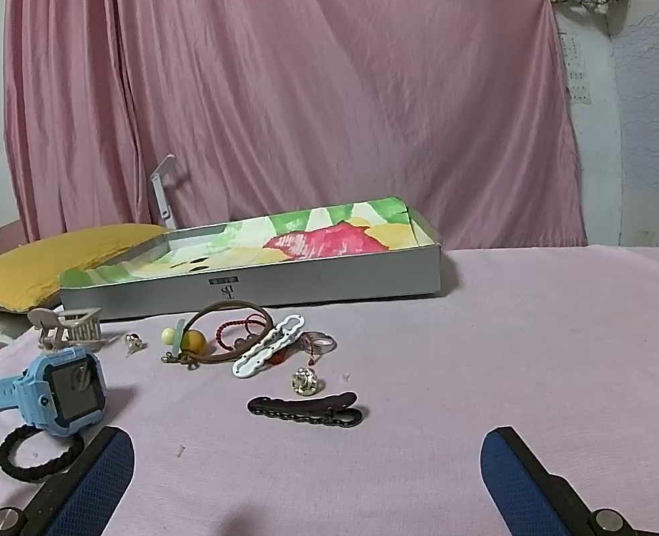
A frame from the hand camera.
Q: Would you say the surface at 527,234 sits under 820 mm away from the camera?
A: No
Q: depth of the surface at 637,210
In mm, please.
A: 1134 mm
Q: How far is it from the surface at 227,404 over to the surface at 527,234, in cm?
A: 137.3 cm
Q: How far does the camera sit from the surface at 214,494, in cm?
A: 13.6 cm
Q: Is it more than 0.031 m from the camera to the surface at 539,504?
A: Yes
